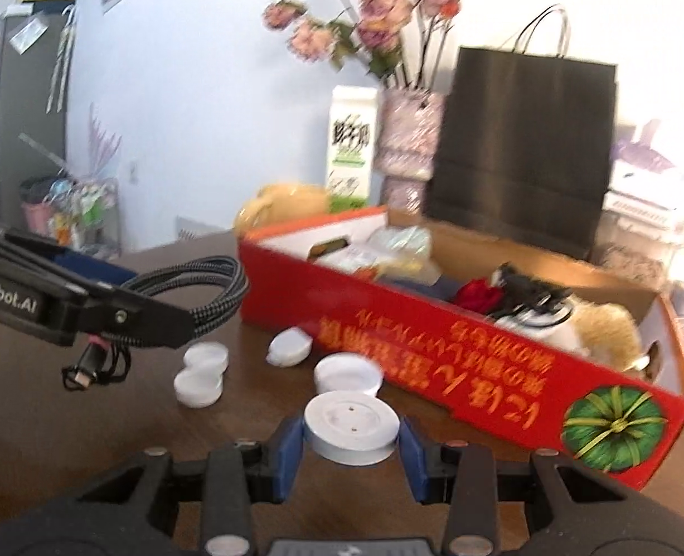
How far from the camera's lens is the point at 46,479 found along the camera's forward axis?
0.505 feet

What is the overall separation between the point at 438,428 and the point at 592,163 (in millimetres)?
431

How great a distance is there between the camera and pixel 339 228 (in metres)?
0.414

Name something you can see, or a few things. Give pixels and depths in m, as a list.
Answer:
- flat white round puck [352,427]: 0.126 m

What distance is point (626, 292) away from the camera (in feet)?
1.113

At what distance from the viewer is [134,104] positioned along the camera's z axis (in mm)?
1433

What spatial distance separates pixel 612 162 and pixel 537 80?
0.162 m

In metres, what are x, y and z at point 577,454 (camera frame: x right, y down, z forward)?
(0.133, 0.096, 0.191)

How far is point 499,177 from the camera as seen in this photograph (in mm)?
559

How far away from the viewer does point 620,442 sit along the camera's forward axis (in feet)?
0.569

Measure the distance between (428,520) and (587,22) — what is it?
719mm

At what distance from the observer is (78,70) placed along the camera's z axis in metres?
1.864

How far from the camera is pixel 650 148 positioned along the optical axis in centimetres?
39.3

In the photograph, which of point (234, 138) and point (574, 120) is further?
point (234, 138)

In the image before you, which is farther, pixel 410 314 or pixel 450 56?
pixel 450 56

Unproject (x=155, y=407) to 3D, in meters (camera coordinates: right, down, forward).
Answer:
(-0.113, 0.075, 0.224)

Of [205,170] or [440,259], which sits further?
[205,170]

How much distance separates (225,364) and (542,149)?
1.612 ft
